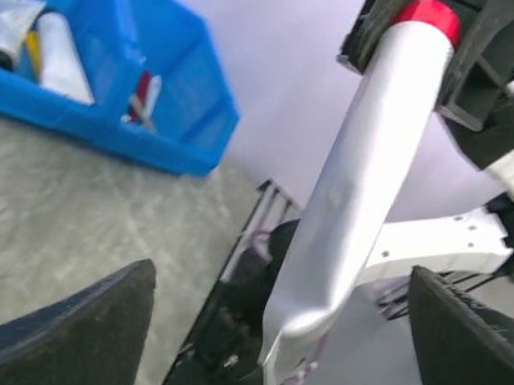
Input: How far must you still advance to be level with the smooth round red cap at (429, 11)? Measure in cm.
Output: 9.2 cm.
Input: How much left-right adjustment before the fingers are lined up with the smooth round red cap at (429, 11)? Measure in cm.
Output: Right: 5.3 cm.
